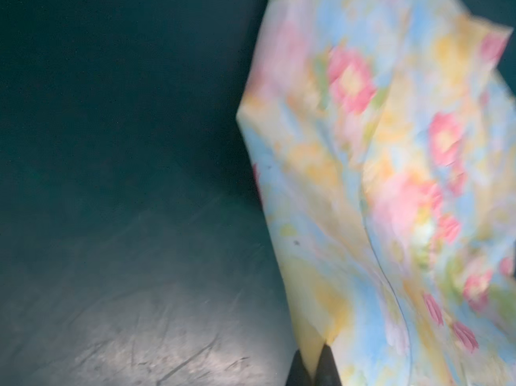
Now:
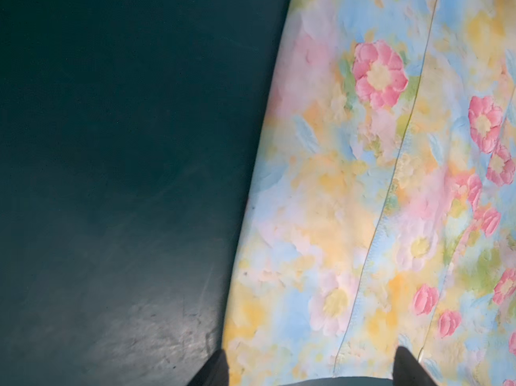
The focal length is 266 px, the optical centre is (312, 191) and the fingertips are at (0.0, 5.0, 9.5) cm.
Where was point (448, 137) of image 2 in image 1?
[409, 148]
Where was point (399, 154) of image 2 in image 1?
[364, 160]
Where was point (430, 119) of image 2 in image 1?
[393, 129]
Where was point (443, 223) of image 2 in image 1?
[409, 229]
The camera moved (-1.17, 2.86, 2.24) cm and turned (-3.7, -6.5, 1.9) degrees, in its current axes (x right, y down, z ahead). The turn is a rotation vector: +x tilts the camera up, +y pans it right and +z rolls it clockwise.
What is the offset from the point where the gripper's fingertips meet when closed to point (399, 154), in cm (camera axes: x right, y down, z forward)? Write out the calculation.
Match in image 1: (364, 160)
Lens distortion: small, but non-square pixels can throw off triangulation
Depth ≈ 21.9 cm
Right of the camera ≈ 7.2 cm
Down from the camera ≈ -2.8 cm
From the fingertips = (right, down, depth) - fingertips = (7.2, -2.8, 21.9) - (0.0, 5.0, 9.5) = (7.2, -7.8, 12.4) cm
Between the fingers? no
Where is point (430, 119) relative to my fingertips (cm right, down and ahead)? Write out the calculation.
Match in image 1: (393, 129)
Lens distortion: small, but non-square pixels can throw off triangulation
Depth ≈ 22.7 cm
Right of the camera ≈ 10.1 cm
Down from the camera ≈ -5.8 cm
From the fingertips = (right, down, depth) - fingertips = (10.1, -5.8, 22.7) - (0.0, 5.0, 9.5) = (10.1, -10.8, 13.2) cm
Between the fingers? no
